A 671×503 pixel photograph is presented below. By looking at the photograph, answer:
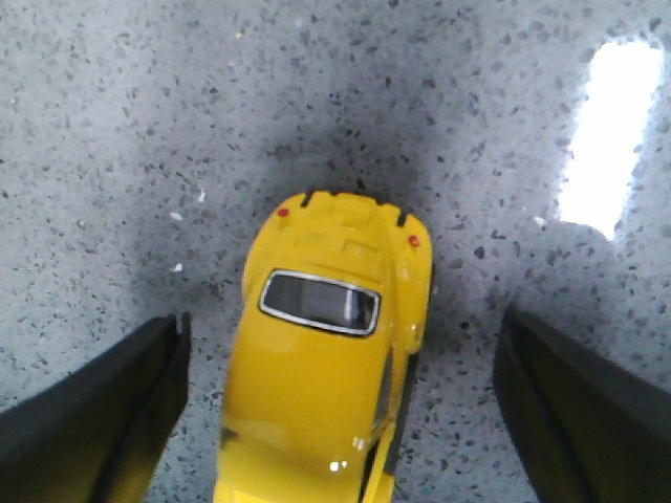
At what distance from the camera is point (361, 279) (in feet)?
0.360

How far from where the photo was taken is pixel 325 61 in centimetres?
13.2

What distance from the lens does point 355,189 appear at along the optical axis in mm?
136

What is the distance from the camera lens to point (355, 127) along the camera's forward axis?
0.134 m

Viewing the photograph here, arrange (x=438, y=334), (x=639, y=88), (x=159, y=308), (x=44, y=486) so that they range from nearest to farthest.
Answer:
(x=44, y=486), (x=639, y=88), (x=438, y=334), (x=159, y=308)

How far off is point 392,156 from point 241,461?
0.079m

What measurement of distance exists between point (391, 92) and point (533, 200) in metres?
0.044

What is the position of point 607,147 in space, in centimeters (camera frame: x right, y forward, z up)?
(6.3, 12.0, 1.9)

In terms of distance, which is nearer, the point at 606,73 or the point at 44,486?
the point at 44,486

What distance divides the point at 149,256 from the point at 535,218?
0.110 m

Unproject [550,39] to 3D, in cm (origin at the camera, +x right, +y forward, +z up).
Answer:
(4.9, 11.9, 4.3)

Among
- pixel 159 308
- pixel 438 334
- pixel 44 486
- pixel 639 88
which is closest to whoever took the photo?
pixel 44 486

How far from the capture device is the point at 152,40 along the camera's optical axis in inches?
5.64

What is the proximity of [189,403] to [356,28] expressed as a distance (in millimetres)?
121

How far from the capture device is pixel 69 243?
0.162m

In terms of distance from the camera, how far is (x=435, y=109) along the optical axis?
0.420ft

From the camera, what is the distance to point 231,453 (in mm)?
106

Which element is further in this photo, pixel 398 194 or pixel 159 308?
pixel 159 308

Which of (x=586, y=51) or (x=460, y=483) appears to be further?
(x=460, y=483)

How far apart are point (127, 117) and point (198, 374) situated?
80 mm

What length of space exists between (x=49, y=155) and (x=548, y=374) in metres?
0.150

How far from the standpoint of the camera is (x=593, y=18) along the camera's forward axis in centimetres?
11.6

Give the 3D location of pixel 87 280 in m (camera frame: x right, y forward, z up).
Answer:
(-0.078, 0.163, -0.016)
